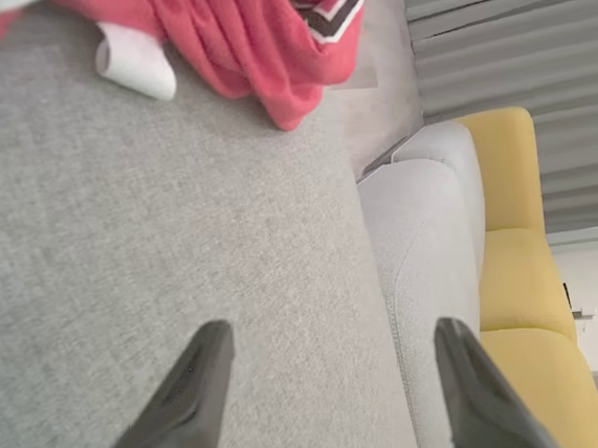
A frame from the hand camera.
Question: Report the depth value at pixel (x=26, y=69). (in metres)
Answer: 0.131 m

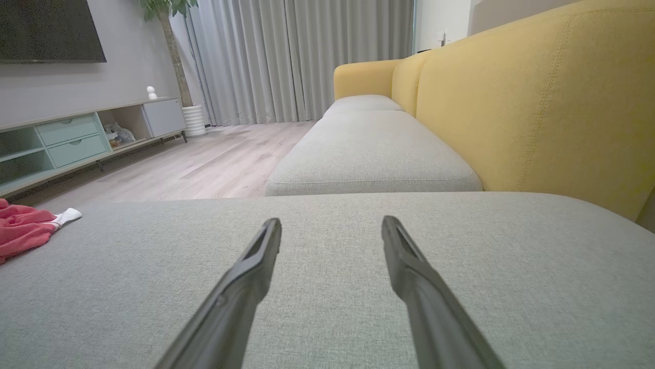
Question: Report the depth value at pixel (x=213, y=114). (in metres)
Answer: 3.747 m

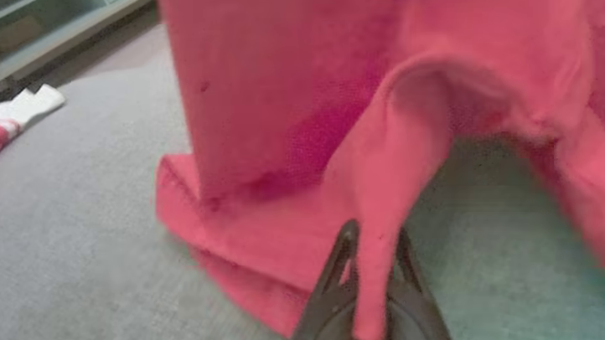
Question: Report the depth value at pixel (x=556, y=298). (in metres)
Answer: 0.098 m

